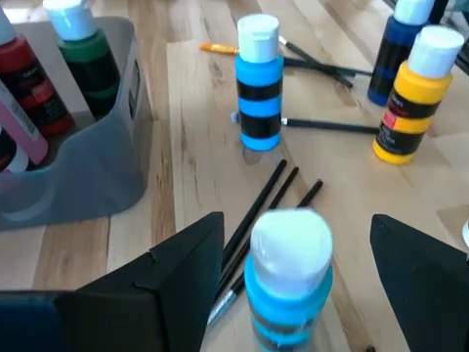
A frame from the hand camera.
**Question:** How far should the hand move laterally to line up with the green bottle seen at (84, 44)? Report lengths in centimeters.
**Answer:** Left by 14.3cm.

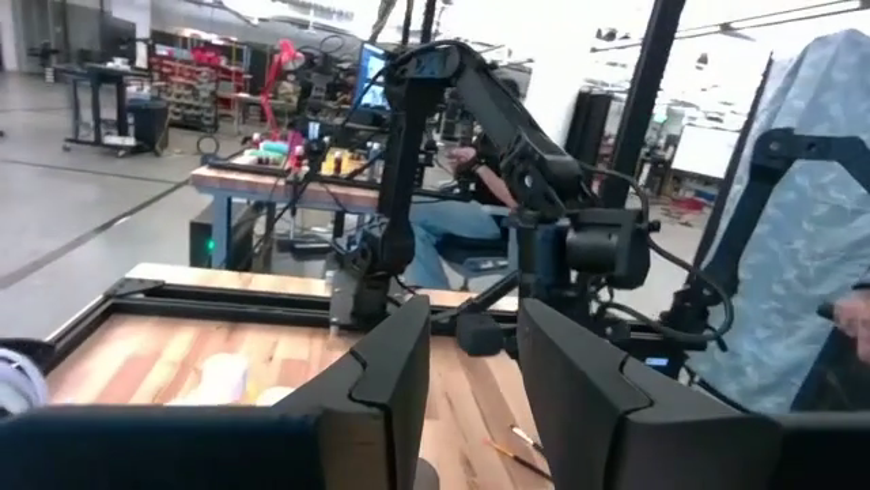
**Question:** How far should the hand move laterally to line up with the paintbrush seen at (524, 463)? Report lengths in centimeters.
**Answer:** Right by 8.5cm.

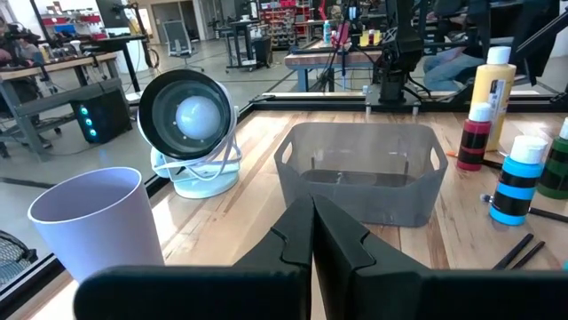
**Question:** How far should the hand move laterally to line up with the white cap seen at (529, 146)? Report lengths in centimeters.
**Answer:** Right by 23.8cm.

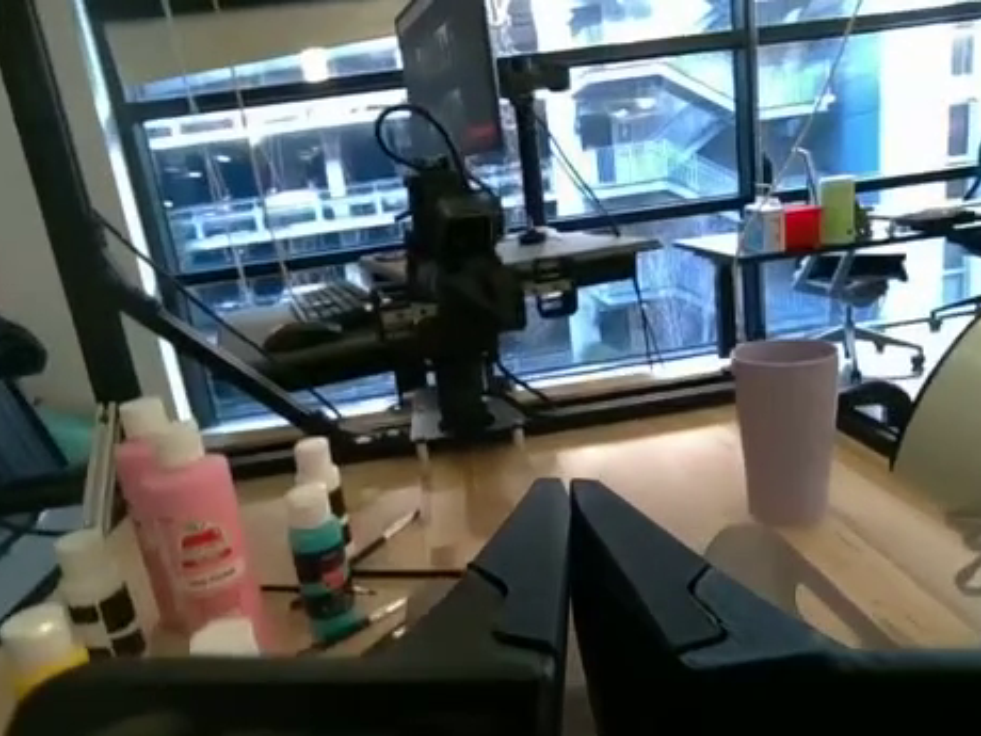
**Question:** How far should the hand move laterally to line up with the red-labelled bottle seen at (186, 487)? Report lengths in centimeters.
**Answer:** Left by 19.8cm.

